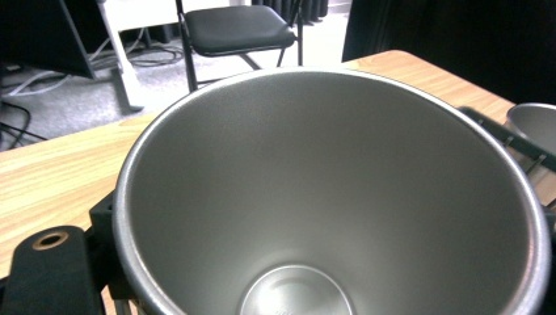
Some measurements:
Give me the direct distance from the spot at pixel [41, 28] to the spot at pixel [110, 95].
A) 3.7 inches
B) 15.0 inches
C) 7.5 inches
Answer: B
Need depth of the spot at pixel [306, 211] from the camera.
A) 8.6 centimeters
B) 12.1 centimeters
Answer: B
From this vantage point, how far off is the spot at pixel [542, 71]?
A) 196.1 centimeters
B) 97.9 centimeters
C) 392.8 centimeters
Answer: B
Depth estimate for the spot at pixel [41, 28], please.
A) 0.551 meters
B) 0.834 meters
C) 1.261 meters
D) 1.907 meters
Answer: C
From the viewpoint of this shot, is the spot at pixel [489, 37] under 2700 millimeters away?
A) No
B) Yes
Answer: B
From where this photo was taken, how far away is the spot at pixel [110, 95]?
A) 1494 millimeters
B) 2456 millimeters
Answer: A
